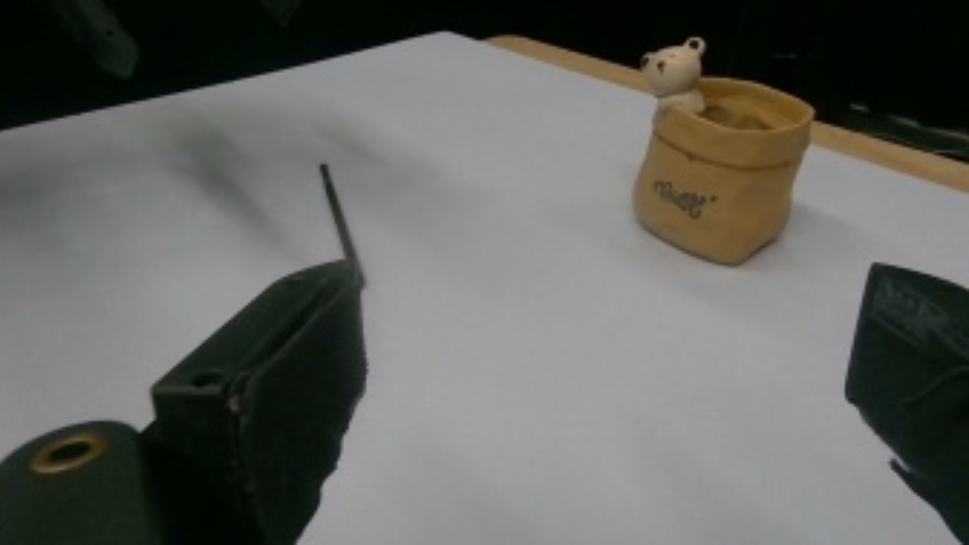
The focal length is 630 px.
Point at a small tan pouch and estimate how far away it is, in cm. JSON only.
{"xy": [725, 154], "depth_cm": 30.0}
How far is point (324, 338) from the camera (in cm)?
8.1
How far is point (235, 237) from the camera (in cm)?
35.9
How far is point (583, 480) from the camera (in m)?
0.225
